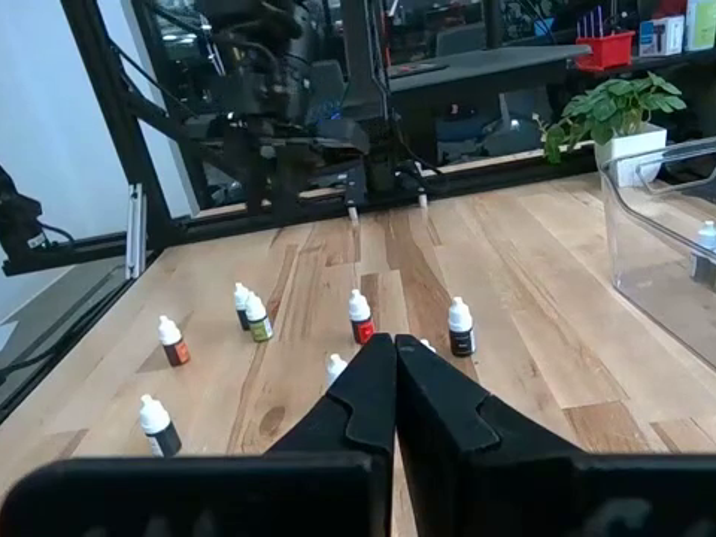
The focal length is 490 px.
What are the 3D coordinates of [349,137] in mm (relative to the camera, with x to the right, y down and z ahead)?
(-8, -119, 446)

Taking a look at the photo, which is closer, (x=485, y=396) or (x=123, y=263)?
(x=485, y=396)

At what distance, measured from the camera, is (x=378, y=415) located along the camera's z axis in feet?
0.223

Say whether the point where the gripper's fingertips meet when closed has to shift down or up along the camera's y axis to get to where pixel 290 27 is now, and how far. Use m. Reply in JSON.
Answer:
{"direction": "up", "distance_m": 0.238}

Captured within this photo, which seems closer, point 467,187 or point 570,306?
point 570,306

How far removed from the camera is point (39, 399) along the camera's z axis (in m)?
0.438

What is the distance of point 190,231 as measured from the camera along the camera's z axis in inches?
30.67

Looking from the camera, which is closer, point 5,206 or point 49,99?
point 5,206

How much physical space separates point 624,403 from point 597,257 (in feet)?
0.713

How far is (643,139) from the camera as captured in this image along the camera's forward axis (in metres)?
0.615

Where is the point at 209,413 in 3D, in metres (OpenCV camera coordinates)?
(-0.116, 0.113, 0.375)

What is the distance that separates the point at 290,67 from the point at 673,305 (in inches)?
15.15

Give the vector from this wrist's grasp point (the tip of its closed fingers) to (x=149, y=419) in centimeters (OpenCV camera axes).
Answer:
(-15.1, 8.4, 21.7)

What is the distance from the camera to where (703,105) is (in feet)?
7.519

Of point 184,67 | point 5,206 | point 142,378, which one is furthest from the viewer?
point 184,67

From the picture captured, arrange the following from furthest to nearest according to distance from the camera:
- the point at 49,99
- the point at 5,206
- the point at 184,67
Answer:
the point at 184,67, the point at 49,99, the point at 5,206

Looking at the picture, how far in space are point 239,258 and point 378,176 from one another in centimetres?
24.2

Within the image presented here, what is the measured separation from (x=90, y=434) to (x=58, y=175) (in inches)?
114.09

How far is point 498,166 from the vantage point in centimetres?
77.9

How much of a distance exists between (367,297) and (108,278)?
0.425m

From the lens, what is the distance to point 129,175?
72.3 cm

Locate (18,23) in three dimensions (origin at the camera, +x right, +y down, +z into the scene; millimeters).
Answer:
(-1823, -1316, 2569)

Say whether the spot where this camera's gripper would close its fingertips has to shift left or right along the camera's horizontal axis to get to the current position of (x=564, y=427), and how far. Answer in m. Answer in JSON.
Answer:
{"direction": "right", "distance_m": 0.119}

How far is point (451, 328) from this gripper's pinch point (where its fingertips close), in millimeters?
279

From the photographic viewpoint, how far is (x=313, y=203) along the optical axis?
76.8 centimetres

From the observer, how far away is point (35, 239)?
2.647 feet

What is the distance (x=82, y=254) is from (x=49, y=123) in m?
2.467
